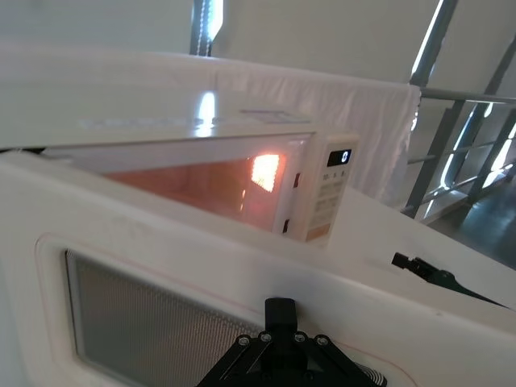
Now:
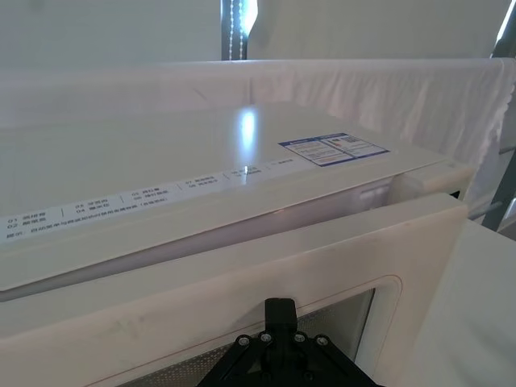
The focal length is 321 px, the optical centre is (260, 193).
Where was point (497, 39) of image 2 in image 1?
[412, 71]
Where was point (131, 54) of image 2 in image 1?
[114, 41]
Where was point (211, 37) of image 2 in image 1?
[182, 36]
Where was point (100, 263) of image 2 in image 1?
[146, 141]
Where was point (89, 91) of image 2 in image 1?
[91, 63]
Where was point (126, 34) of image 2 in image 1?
[111, 23]
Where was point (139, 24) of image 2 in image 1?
[123, 17]
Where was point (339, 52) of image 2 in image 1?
[286, 63]
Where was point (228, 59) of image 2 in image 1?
[196, 54]
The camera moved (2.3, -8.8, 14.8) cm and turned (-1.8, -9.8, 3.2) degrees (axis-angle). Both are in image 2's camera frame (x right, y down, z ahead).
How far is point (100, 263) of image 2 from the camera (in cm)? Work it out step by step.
Same point in image 1: (146, 141)
Lens distortion: small
Without the rotation = (146, 141) rotated by (1.8, 9.8, -3.2) degrees = (202, 138)
Shift in y = 138 - 263 = -125 px
Pixels from centre = 138 - 193 = -55 px
Depth = (focal length × move down - pixels from centre × move ahead) / shift = (321 × (-8.8) - (-55) × 14.8) / (-125) = (-2824.8 - (-814)) / (-125) = -2010.8 / (-125) = 16.1 cm
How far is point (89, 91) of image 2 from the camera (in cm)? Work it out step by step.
Same point in image 1: (91, 63)
Lens distortion: small
Without the rotation = (91, 63) rotated by (1.8, 9.8, -3.2) degrees = (148, 69)
Shift in x = 148 - 89 = 59 px
Pixels from centre = 148 - 260 = -112 px
Depth = (focal length × move right - pixels from centre × move ahead) / shift = (321 × 2.3 - (-112) × 14.8) / 59 = (738.3 - (-1657.6)) / 59 = 2395.9 / 59 = 40.6 cm
